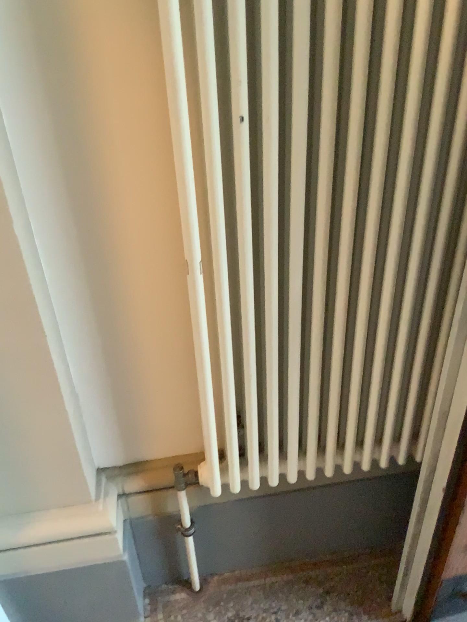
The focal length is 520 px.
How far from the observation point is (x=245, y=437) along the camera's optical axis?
1.14m

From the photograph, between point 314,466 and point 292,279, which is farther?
point 314,466

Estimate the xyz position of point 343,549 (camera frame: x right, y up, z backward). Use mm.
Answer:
(326, -724, -1525)

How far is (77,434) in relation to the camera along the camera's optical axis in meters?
1.10

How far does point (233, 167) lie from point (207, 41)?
19cm

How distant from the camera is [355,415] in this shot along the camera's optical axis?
1.16 metres

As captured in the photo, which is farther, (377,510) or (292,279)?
(377,510)

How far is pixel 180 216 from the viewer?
3.05ft

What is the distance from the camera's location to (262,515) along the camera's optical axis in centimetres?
139

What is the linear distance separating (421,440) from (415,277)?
36 centimetres

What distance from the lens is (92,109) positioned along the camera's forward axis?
860mm

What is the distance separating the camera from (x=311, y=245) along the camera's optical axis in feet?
3.14

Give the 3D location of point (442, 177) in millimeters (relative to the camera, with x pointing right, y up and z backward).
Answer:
(361, 218, -886)

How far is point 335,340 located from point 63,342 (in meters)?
0.56

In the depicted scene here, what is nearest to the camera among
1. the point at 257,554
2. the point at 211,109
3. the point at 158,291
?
the point at 211,109

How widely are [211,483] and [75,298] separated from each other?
1.79 ft

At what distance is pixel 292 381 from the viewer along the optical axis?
109cm

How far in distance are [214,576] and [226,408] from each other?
67 cm

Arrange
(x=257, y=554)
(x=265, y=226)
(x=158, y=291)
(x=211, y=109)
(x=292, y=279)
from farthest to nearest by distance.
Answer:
(x=257, y=554) → (x=158, y=291) → (x=292, y=279) → (x=265, y=226) → (x=211, y=109)

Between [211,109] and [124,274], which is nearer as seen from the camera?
[211,109]

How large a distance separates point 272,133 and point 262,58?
0.11 metres

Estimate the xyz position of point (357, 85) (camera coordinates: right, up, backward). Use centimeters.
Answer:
(19, 34, -79)

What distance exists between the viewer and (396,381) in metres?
1.14
